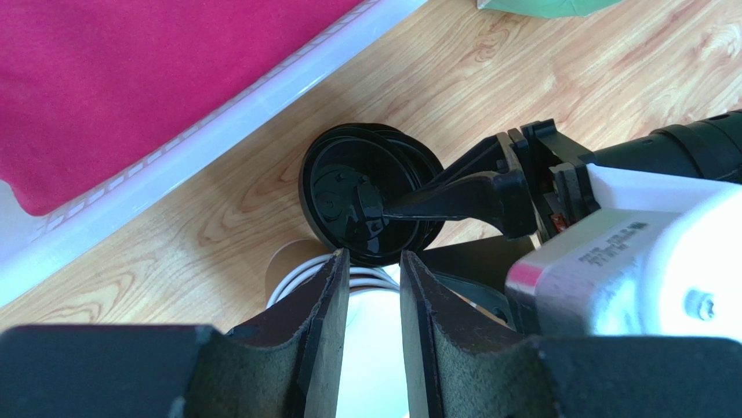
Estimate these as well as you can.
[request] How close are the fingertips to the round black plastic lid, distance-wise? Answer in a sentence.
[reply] Measured from the fingertips, the round black plastic lid is 0.122 m away.
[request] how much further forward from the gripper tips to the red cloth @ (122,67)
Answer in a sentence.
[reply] Projected onto the approach axis, the distance from the fingertips to the red cloth comes to 0.084 m.
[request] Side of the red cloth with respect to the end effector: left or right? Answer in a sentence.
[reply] In the photo, the red cloth is found to the left of the gripper.
